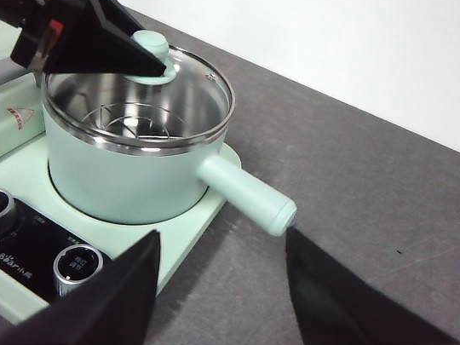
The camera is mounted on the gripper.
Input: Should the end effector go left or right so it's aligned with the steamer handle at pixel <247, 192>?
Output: Right, I think.
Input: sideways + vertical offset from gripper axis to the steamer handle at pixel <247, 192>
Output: The in-plane displacement from the gripper axis to the steamer handle at pixel <247, 192> amounts to 1.9 cm right and 6.7 cm down.
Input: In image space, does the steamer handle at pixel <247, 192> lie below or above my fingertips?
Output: In the image, the steamer handle at pixel <247, 192> is above the fingertips.
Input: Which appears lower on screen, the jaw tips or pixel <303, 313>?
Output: In the photo, pixel <303, 313> appears lower than the jaw tips.
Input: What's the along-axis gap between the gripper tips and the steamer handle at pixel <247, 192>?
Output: The steamer handle at pixel <247, 192> is 16.3 cm ahead.
